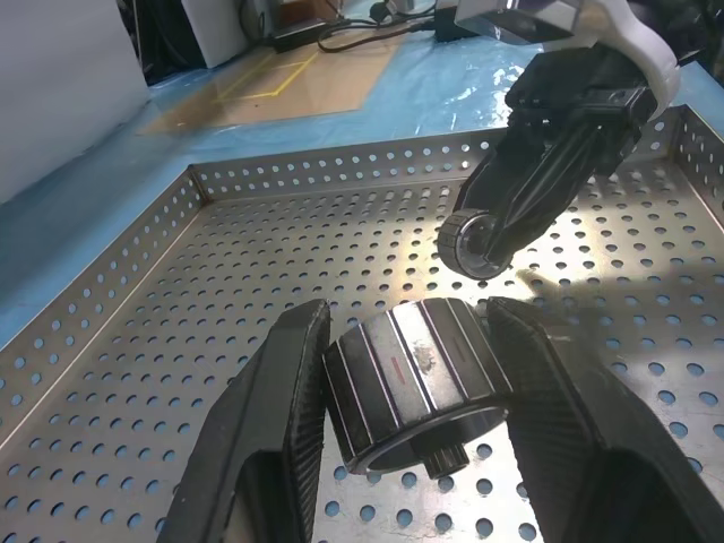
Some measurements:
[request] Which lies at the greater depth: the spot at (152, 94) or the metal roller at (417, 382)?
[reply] The spot at (152, 94)
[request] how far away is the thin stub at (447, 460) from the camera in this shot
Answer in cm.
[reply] 8.9 centimetres
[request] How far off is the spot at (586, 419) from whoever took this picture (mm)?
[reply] 63 millimetres
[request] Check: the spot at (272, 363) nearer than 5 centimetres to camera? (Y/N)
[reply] N
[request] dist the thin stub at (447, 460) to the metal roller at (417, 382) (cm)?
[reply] 2.0 centimetres
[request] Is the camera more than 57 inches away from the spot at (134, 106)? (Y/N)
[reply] N
